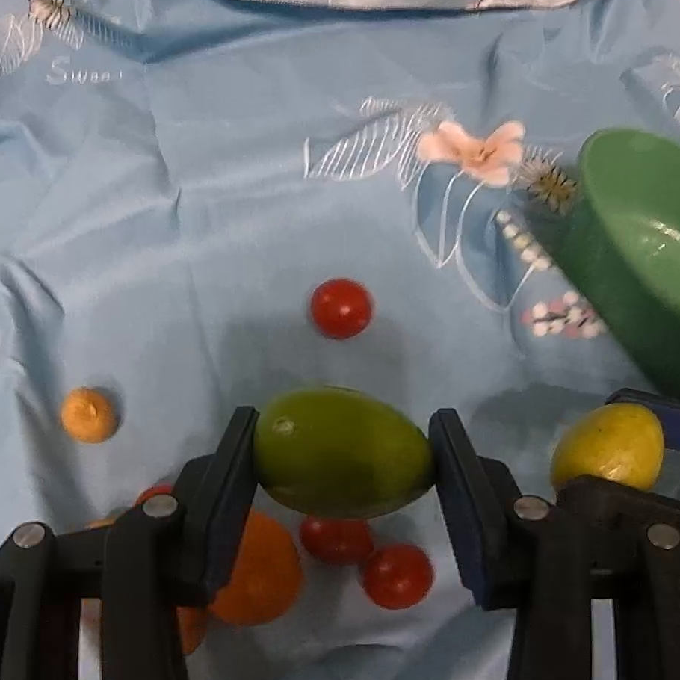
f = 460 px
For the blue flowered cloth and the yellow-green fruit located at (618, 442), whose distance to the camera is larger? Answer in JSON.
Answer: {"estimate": "blue flowered cloth"}
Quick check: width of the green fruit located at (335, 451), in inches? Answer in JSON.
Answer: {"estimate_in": 1.6}
